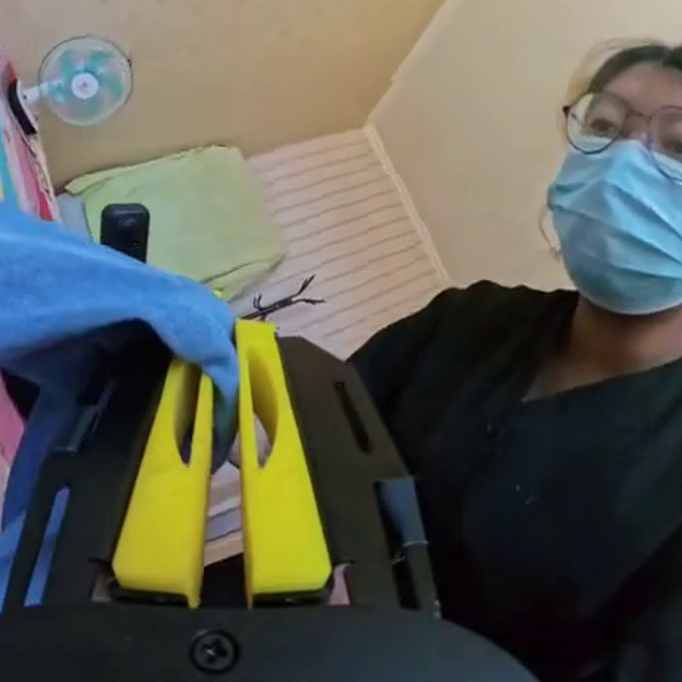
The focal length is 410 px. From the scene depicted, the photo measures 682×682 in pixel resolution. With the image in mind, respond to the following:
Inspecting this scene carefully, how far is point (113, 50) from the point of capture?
1.140 metres

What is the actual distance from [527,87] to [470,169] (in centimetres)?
77.8

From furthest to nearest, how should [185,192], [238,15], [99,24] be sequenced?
[185,192]
[238,15]
[99,24]

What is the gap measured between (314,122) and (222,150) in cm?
80.8

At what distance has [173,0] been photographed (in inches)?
50.84

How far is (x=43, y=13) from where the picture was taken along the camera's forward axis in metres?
0.973

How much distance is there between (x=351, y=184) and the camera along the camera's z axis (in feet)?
10.734

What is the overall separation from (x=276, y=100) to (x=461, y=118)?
1244 mm

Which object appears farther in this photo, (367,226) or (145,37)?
(367,226)

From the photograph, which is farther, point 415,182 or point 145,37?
point 415,182

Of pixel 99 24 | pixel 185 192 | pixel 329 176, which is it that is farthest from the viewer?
pixel 329 176

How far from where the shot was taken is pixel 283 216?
3012 millimetres

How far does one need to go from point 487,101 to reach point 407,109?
77.3 cm

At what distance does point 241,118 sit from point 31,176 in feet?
5.578

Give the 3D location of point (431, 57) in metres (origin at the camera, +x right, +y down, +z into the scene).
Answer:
(0.711, -1.863, 2.408)

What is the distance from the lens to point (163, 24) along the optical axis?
139.1cm

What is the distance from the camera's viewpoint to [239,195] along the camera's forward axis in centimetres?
260.3

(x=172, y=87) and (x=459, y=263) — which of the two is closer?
(x=172, y=87)

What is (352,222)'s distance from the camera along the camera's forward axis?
3253 millimetres

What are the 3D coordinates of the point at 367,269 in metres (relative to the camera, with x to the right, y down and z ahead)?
(0.220, -0.568, 3.284)

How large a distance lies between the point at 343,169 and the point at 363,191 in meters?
0.239

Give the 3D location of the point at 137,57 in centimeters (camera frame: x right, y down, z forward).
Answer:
(-87.9, -134.5, 148.7)

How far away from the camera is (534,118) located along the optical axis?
82.33 inches
